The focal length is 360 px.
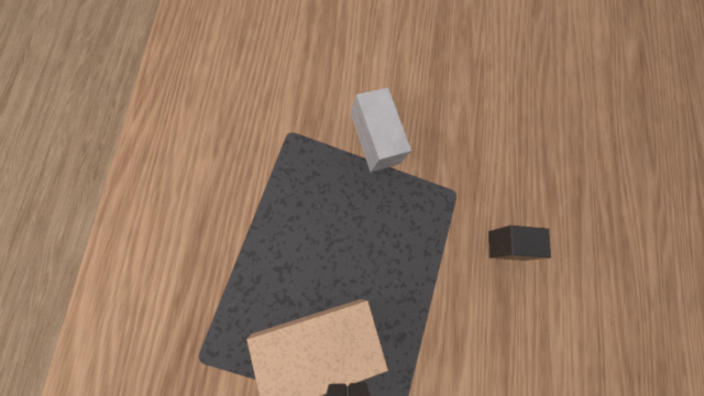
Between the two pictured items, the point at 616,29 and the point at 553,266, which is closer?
the point at 553,266

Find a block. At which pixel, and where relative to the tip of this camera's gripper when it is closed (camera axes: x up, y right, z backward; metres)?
(380, 129), offset (0.154, 0.035, -0.308)

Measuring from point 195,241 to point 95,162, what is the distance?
2.794 ft

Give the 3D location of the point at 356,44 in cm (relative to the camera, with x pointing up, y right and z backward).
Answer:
(21.9, 0.7, -52.1)

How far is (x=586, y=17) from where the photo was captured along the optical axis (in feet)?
1.983

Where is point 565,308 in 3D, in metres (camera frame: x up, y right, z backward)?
(-0.146, 0.282, -0.480)

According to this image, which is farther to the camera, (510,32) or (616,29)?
(616,29)

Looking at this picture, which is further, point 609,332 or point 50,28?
point 50,28

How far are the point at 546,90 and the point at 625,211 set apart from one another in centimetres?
21.1

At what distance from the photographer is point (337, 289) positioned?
437 mm

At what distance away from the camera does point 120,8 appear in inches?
46.06

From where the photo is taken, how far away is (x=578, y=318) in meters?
0.479

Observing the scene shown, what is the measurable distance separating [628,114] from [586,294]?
0.297 meters

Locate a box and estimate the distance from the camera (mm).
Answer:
[317,352], 374 mm

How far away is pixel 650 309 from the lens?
499 mm

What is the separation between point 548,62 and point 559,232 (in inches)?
10.59

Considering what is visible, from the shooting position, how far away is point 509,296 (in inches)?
18.54

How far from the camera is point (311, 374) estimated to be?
369 millimetres

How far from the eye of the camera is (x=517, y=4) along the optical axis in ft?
1.923
